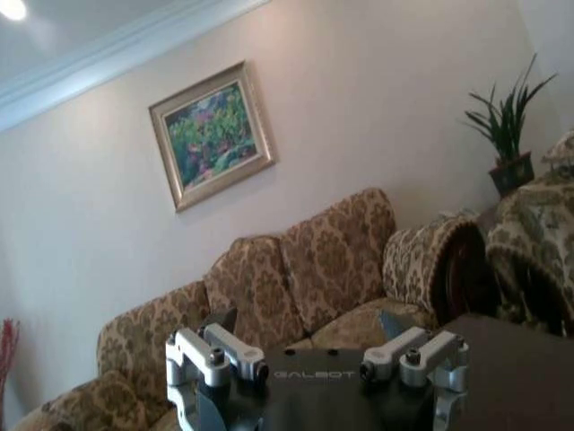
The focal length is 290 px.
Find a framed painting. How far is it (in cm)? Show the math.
Pixel: (213, 136)
Opposite edges: (162, 160), (261, 111)
Apparent size = √((261 - 162)² + (160 - 111)²) = 110 px
Real size ≈ 79.6 cm
Depth = focal length · real size / apparent size = 290 · 79.6 / 110 = 209.9 cm
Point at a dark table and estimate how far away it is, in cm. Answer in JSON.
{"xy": [529, 358], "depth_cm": 57.1}
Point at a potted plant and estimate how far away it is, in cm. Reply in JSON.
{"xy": [509, 136], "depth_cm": 199.4}
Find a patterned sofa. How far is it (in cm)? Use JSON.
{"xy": [296, 270], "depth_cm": 184.5}
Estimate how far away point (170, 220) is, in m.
2.181
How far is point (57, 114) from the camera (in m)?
2.230
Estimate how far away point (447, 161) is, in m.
2.226
